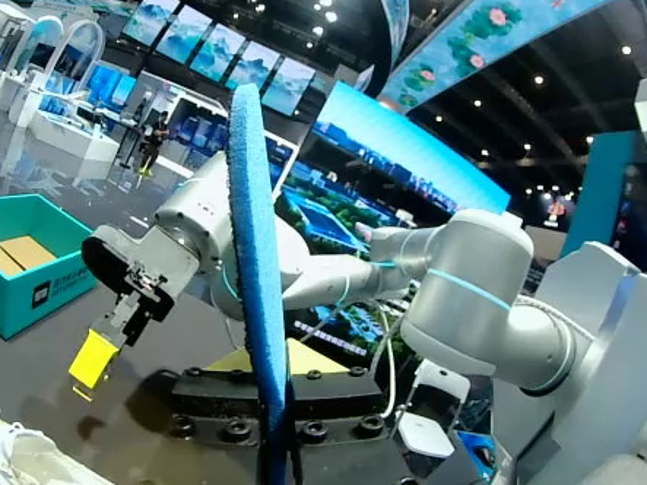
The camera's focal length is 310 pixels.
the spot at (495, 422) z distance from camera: 41 centimeters
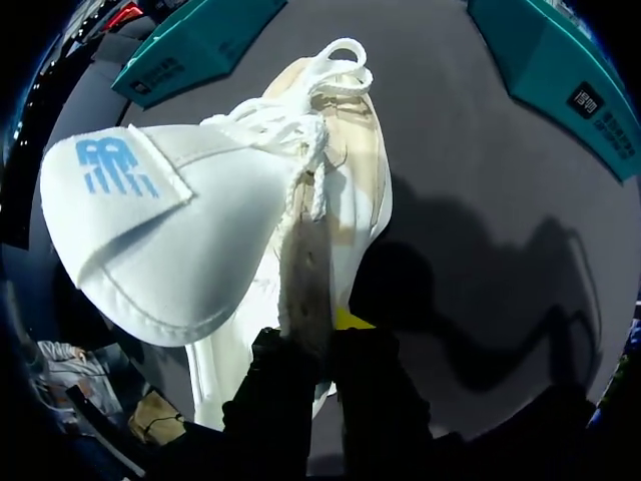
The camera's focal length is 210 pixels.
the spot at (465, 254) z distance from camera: 15 centimeters
